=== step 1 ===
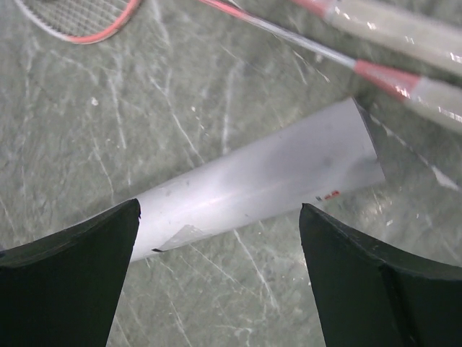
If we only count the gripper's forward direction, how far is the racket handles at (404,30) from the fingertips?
0.120 m.

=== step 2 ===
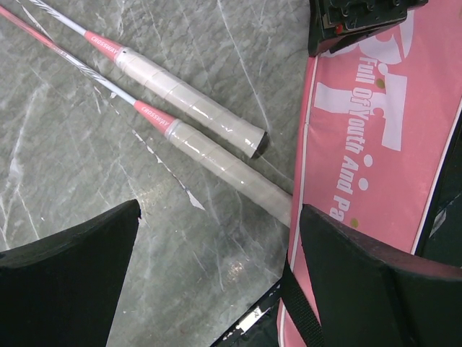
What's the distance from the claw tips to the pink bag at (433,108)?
0.273 m.

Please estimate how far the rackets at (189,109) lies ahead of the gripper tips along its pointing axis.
0.140 m.

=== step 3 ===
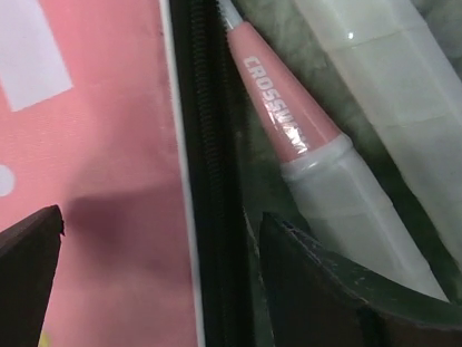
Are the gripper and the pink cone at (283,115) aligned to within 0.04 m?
No.

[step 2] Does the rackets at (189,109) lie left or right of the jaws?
Left.

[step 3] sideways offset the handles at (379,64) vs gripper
0.060 m to the right.

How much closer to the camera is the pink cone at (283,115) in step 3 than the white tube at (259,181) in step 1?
0.079 m.

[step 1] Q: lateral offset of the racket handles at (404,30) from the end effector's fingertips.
0.125 m to the right.

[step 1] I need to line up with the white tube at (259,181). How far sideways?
0.028 m to the right.

